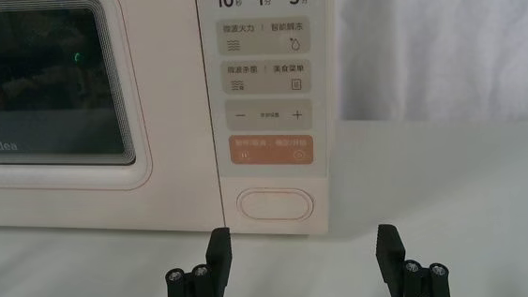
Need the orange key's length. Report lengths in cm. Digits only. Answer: 5.8
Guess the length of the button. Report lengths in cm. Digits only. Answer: 5.8
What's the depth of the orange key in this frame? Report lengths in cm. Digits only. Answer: 25.9
